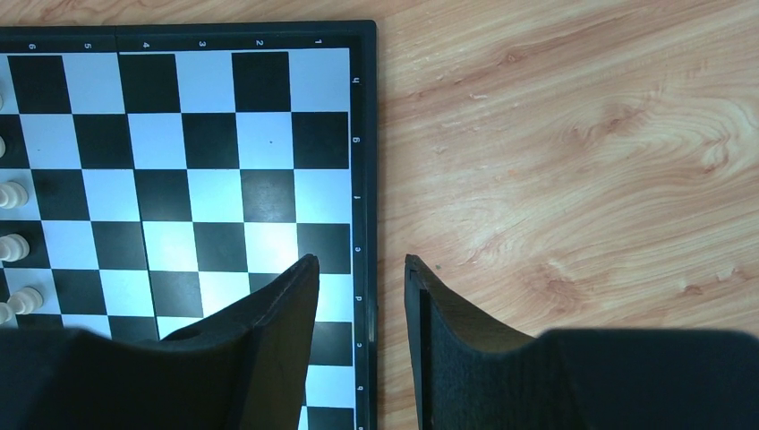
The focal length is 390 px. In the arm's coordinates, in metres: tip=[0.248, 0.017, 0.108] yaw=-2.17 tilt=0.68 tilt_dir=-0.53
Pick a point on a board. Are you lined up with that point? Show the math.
Board: pixel (188, 132)
Going straight down, the gripper lands at: (373, 221)
Offset right in the picture: about -0.105 m
Offset up in the picture: about 0.052 m
Picture right, in the arm's axes = (cos(yaw), sin(yaw)) = (cos(-2.17), sin(-2.17)) = (-0.564, -0.826)
Picture up, in the arm's axes = (-sin(yaw), cos(yaw)) = (0.826, -0.564)
Move = offset right * picture right + offset up * picture up = -0.105 * (-0.564, -0.826) + 0.052 * (0.826, -0.564) = (0.102, 0.057) m
New position = tip + move = (0.248, 0.017) + (0.102, 0.057) = (0.350, 0.074) m
Distance to move = sqrt(0.102^2 + 0.057^2) = 0.117 m
Lined up (within 0.02 m)? 0.117 >= 0.02, so no
